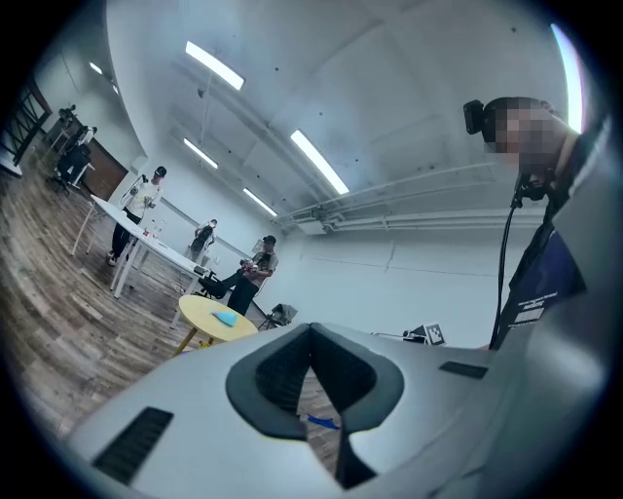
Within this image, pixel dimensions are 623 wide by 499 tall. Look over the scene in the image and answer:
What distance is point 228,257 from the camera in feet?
16.409

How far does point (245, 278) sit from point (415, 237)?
3.268 metres

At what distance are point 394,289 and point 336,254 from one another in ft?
5.789

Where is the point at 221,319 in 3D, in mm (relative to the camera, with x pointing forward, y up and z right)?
(905, -521, -650)

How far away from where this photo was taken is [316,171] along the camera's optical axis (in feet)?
10.790

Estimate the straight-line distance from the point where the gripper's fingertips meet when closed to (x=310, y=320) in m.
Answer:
3.533

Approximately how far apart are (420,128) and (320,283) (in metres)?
3.798

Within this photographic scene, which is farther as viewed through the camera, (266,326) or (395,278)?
(266,326)

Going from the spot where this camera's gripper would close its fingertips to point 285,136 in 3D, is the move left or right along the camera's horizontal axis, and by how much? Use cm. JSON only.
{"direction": "left", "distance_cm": 57.7}

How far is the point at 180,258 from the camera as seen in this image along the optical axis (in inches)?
62.92

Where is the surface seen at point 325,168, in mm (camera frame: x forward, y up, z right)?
(2158, 1253, 224)

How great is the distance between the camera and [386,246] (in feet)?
9.558

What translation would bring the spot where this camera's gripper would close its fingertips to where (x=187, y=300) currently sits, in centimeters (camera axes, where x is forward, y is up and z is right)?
(71.1, -32.4, -88.1)

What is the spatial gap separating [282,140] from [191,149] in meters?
3.558

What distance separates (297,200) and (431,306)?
4.353 m

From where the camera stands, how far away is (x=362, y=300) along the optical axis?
2661 millimetres

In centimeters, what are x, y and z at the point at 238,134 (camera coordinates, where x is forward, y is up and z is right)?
(297.7, 285.3, -183.8)

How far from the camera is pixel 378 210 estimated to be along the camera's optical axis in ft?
11.046

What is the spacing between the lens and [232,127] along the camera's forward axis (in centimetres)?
279.6

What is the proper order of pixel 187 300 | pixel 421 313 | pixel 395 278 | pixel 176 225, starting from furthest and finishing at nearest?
pixel 176 225, pixel 395 278, pixel 421 313, pixel 187 300

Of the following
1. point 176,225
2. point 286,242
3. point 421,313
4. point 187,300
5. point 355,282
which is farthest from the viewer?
point 286,242

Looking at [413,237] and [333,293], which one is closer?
[413,237]

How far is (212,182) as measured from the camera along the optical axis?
454.1 cm

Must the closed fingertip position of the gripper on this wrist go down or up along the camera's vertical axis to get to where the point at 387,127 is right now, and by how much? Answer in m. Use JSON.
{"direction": "up", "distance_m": 2.100}

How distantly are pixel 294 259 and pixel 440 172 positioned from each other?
14.742 feet

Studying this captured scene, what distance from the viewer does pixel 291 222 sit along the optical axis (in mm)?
5353
